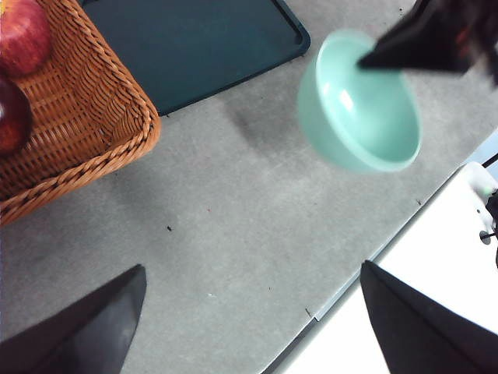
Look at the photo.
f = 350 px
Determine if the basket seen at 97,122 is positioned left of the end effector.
yes
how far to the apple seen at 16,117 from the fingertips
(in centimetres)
24.1 centimetres
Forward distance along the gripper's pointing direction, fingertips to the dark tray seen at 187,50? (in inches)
13.2 inches
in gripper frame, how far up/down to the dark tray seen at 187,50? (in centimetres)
7.6 centimetres up
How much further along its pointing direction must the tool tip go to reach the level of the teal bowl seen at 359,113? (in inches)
11.2 inches
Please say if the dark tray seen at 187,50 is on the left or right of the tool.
left
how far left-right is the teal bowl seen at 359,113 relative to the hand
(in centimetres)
11.2 centimetres to the right
